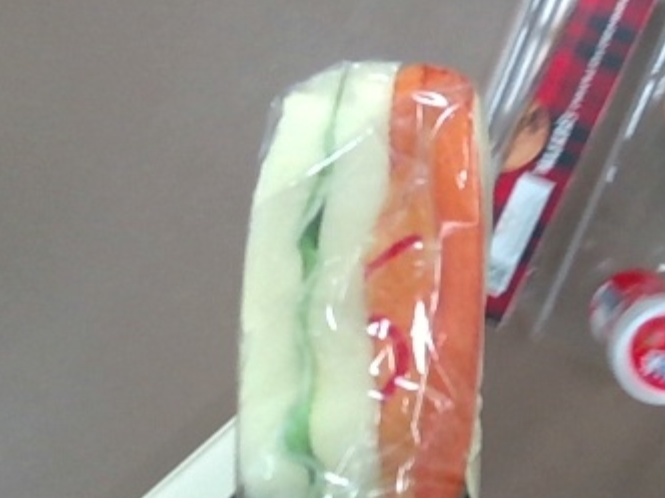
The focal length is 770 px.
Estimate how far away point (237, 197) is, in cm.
57.8
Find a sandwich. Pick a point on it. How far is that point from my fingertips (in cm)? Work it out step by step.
Where the fingertips would meet: pixel (364, 472), depth ≈ 15.5 cm
Sandwich: pixel (359, 385), depth ≈ 12.7 cm
Ahead = object depth − fingertip depth = 12.7 − 15.5 = -2.8 cm
Right of the fingertips ≈ 0.1 cm
Down from the fingertips ≈ -2.4 cm
Total distance = √(ahead² + right² + down²) = √((-2.8)² + 0.1² + (-2.4)²) = 3.7 cm
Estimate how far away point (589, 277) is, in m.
0.560
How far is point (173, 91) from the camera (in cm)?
56.8
